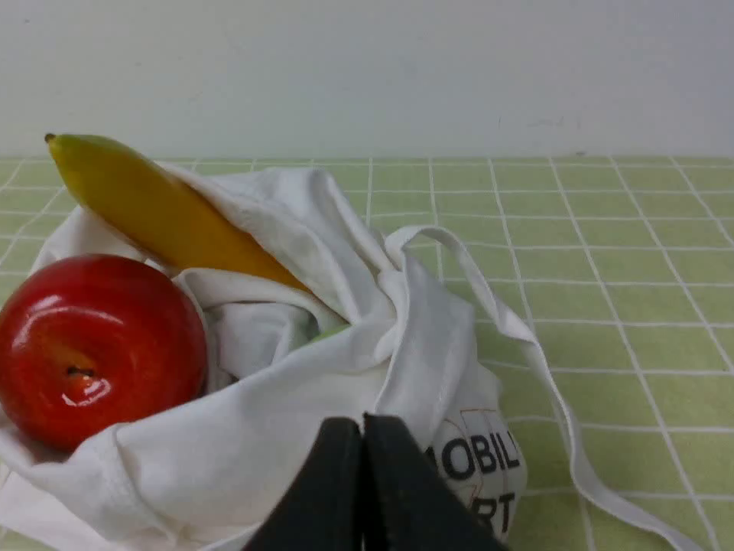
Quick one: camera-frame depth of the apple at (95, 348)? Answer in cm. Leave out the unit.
24.0
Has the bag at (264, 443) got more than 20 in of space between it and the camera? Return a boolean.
False
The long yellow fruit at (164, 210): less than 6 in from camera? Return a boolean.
False
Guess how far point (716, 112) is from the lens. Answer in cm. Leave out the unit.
53.0
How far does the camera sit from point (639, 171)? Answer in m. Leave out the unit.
0.533
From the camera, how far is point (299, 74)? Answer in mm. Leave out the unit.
518
